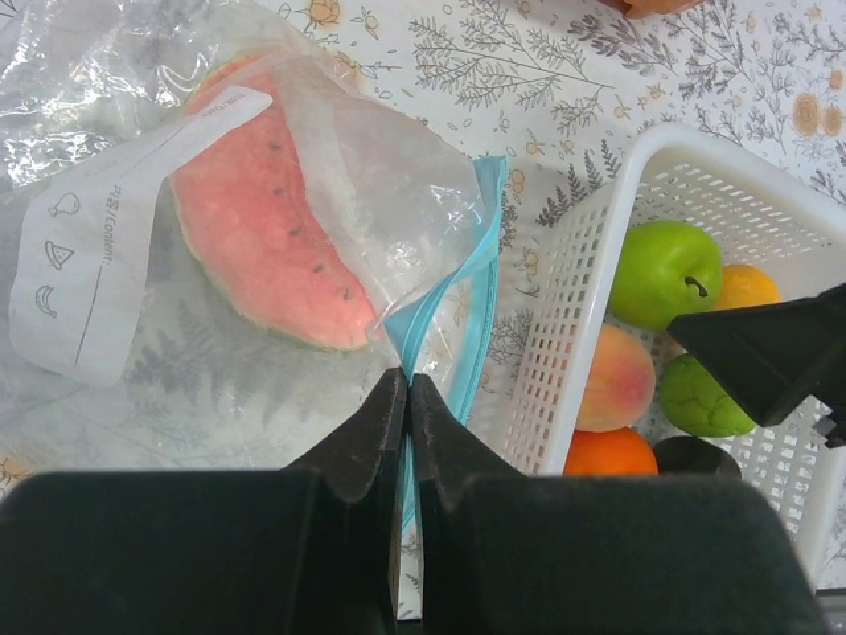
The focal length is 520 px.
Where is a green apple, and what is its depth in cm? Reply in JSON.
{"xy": [668, 277], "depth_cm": 33.0}
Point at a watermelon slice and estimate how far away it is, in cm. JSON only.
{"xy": [254, 234], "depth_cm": 23.5}
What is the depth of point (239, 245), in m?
0.233
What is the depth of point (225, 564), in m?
0.030
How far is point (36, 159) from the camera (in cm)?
26.0
